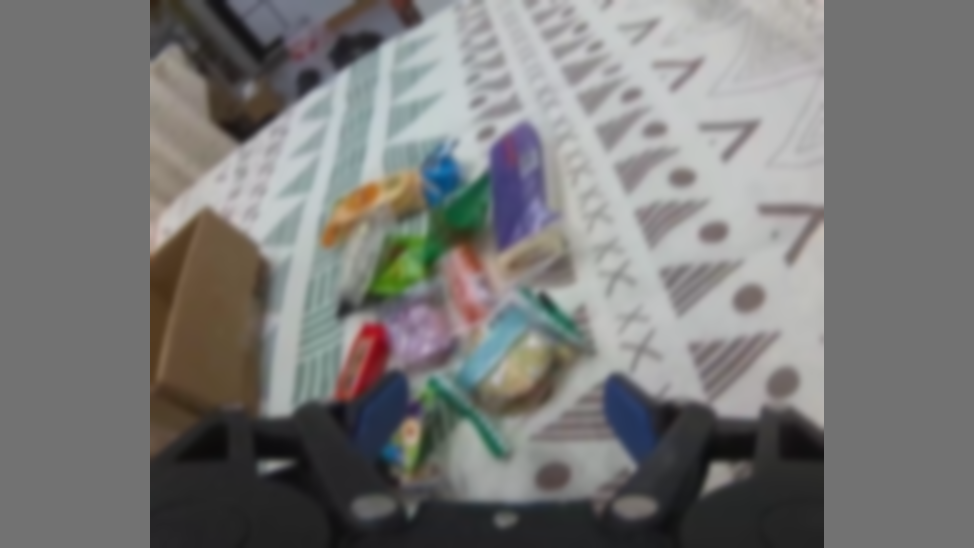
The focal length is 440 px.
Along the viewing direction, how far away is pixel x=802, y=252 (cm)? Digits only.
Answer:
18.6
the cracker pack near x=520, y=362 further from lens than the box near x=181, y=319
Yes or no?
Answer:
No
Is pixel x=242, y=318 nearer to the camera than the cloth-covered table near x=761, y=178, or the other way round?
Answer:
cloth-covered table near x=761, y=178
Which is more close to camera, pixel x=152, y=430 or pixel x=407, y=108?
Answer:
pixel x=152, y=430
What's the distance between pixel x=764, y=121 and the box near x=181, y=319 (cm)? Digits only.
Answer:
42.6
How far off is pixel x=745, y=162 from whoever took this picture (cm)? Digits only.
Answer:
22.9
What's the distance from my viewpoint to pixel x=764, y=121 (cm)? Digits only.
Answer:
23.3
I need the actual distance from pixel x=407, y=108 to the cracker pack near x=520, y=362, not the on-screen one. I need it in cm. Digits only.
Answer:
34.4
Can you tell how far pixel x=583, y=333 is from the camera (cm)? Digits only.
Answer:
22.9
